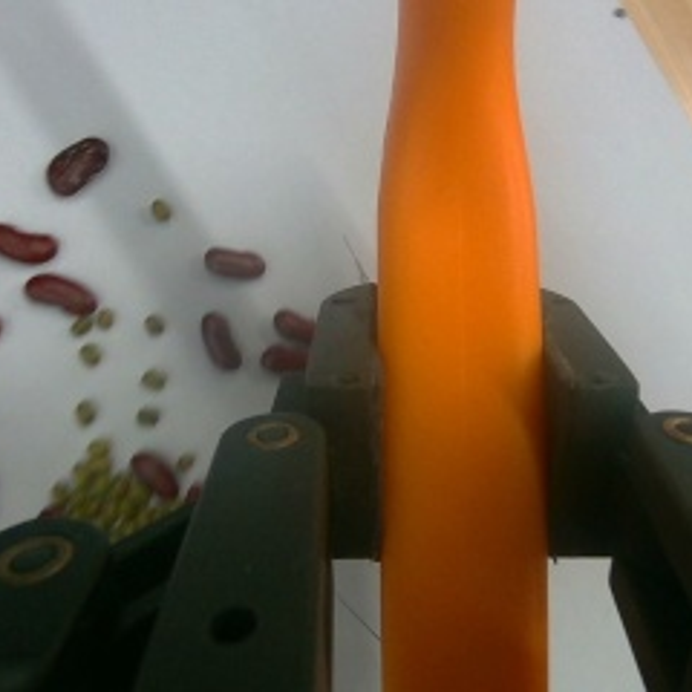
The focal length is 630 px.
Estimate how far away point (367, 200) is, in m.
0.189
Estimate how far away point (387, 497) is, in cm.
7.2
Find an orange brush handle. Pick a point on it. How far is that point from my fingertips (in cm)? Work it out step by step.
Where the fingertips would meet: pixel (446, 382), depth ~ 11.2 cm
Orange brush handle: pixel (459, 312), depth ~ 7.1 cm
Ahead = object depth - fingertip depth = 7.1 - 11.2 = -4.1 cm
Right of the fingertips ~ -0.2 cm
Down from the fingertips ~ -1.0 cm
Total distance = sqrt(ahead**2 + right**2 + down**2) = sqrt((-4.1)**2 + (-0.2)**2 + (-1.0)**2) = 4.2 cm
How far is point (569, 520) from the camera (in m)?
0.076
